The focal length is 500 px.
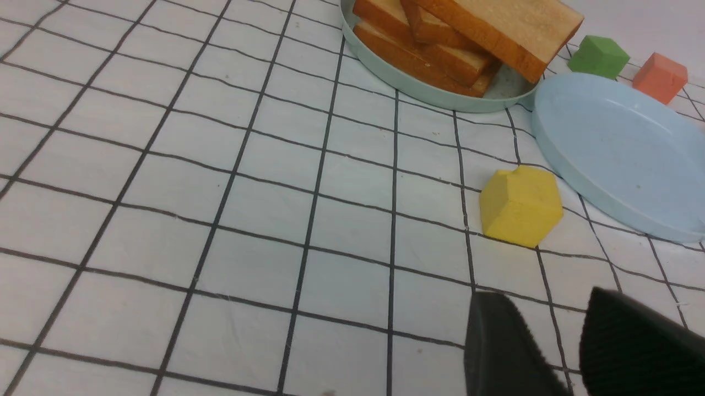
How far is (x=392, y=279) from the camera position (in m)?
0.261

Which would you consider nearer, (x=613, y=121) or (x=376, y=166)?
(x=376, y=166)

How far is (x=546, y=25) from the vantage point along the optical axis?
0.366 m

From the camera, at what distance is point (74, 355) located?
19.0 cm

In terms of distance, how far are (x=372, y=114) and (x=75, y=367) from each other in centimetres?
24.2

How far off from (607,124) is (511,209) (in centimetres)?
22.5

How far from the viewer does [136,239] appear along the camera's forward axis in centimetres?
23.2

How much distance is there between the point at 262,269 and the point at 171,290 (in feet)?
0.139

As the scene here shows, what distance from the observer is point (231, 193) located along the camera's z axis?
268mm

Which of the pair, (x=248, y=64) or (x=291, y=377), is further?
(x=248, y=64)

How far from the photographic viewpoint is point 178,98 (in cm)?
30.7

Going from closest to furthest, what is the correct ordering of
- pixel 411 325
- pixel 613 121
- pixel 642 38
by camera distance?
pixel 411 325, pixel 613 121, pixel 642 38

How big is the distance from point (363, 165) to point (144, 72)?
0.149 m

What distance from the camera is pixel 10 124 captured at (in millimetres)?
256

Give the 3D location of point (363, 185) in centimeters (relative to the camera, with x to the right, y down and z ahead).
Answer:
(0.5, -1.1, 30.3)

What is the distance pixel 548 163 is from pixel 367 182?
15.8 cm

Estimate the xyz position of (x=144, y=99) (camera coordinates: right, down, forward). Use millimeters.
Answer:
(-126, -62, 298)

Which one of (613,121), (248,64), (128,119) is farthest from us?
(613,121)

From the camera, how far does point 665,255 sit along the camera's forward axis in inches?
13.63

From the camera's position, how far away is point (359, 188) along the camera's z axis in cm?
30.1

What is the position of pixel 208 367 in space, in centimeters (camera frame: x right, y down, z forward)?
(-5.9, 6.6, 20.2)

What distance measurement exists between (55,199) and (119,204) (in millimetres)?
27
